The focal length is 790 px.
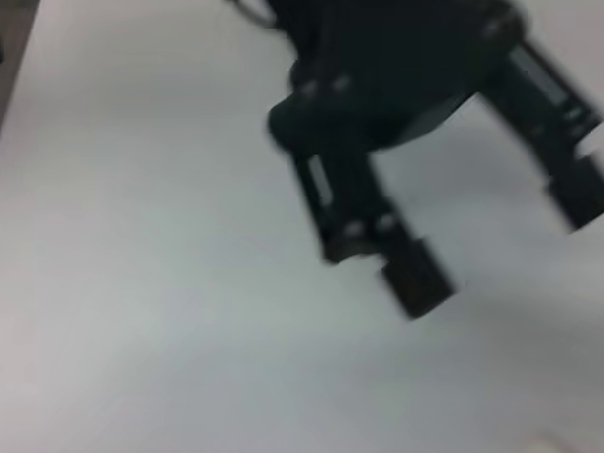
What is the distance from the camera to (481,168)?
39.8 centimetres

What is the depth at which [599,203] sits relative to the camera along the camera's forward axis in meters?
0.235

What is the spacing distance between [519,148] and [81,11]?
28.9 centimetres

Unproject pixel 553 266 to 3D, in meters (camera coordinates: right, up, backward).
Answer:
(0.112, -0.018, -0.354)

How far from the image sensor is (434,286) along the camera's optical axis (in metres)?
0.212

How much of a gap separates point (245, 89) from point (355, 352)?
0.186 metres

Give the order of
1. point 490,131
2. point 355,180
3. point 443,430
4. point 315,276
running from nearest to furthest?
point 355,180, point 443,430, point 315,276, point 490,131

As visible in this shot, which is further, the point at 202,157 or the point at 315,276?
the point at 202,157

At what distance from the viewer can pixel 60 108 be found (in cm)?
45.2

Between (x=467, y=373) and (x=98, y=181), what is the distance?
0.210m

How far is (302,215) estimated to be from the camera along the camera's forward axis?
1.264 feet

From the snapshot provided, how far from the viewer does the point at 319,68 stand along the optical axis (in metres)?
0.219

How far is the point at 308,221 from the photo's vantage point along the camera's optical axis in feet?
1.254

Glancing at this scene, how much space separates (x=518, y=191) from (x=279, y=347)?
142mm

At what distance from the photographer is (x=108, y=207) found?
15.66 inches

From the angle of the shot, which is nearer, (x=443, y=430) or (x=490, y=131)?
(x=443, y=430)

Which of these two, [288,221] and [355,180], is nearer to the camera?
[355,180]

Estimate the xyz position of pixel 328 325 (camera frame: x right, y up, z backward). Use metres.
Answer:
(0.011, -0.043, -0.342)

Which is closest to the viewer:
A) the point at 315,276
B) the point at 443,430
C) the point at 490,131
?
the point at 443,430

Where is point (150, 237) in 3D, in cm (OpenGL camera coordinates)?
(-7.3, -0.5, -38.2)

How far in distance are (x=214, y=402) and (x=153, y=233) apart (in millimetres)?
100

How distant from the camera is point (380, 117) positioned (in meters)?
0.216

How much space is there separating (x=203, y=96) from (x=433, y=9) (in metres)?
0.246
